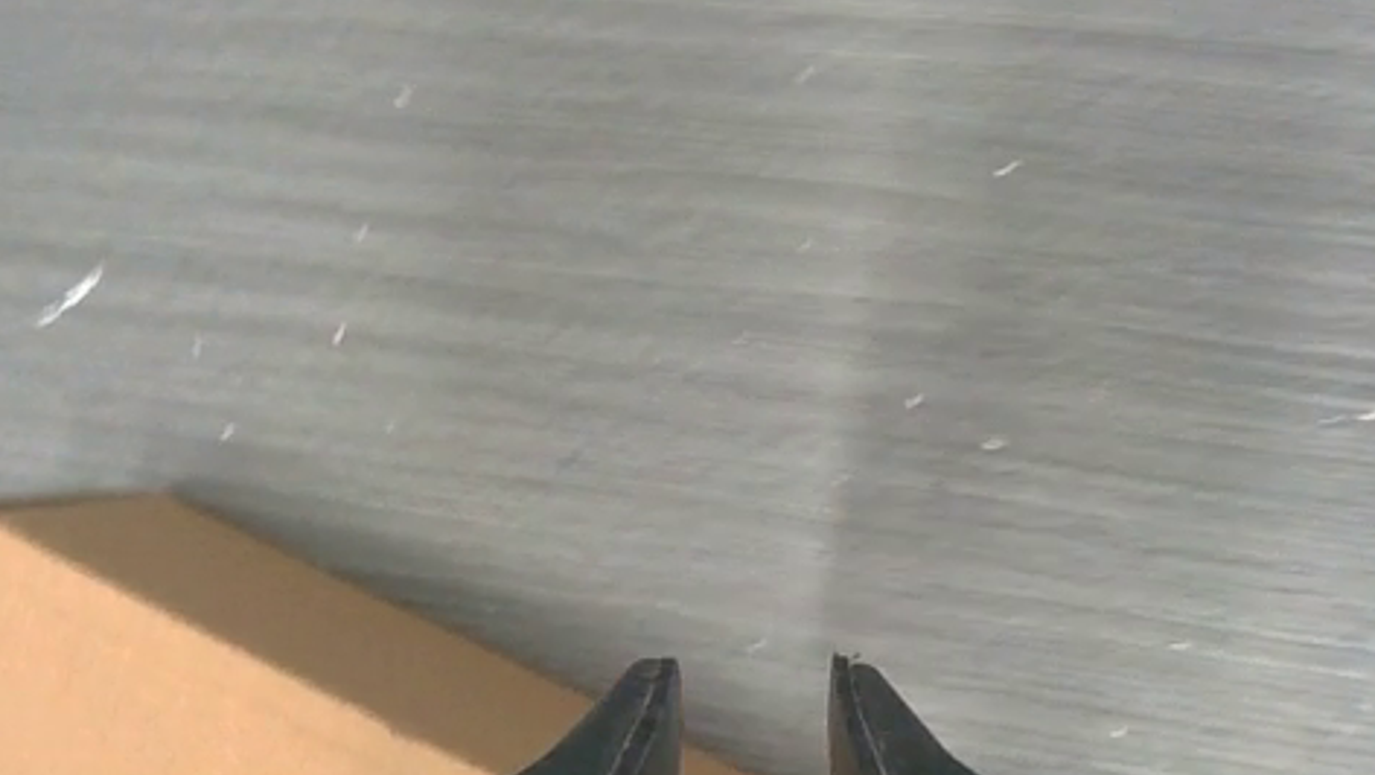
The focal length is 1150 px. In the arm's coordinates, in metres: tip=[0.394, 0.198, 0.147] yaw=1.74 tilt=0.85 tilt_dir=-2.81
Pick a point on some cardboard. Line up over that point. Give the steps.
Cardboard: at (152, 700)
Where the gripper would land: (852, 594)
Error right in the picture ≈ -0.149 m
Error up in the picture ≈ -0.021 m
Picture right, in the arm's axes = (cos(yaw), sin(yaw)) = (cos(1.74), sin(1.74)) = (-0.168, 0.986)
Picture up, in the arm's axes = (-sin(yaw), cos(yaw)) = (-0.986, -0.168)
Move = error right * picture right + error up * picture up = -0.149 * (-0.168, 0.986) + (-0.021) * (-0.986, -0.168) = (0.046, -0.143) m
Goal = tip + move = (0.394, 0.198) + (0.046, -0.143) = (0.440, 0.055) m
Length of the move = sqrt(0.046^2 + (-0.143)^2) = 0.150 m
Lined up to begin with (within 0.02 m)? 0.150 >= 0.02, so no
